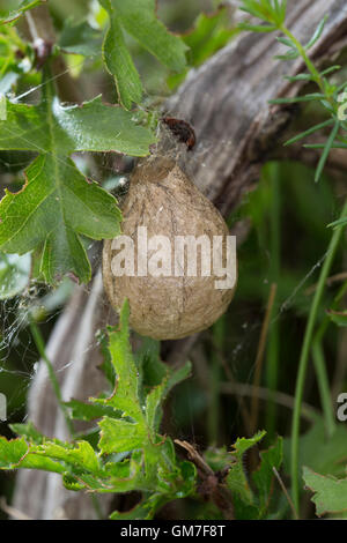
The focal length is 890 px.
Operator: Along the viewing direction, how far away is the green leaf near [124, 371] in cm?
Robot: 11.5 cm.
